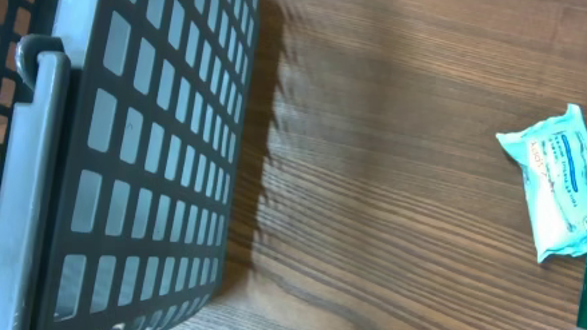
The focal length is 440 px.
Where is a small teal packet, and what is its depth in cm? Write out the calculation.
Position in the image: (551, 150)
Edge pixels: (538, 123), (582, 254)
Size in the image = √((582 − 538)² + (254 − 123)²) = 138 px
Actual size ≈ 11.5 cm
Distance from the camera = focal length × actual size / size in the image = 440 × 11.5 / 138 = 36.7 cm
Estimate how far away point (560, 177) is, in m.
0.359
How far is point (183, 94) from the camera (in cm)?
26.1
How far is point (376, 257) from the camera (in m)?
0.403
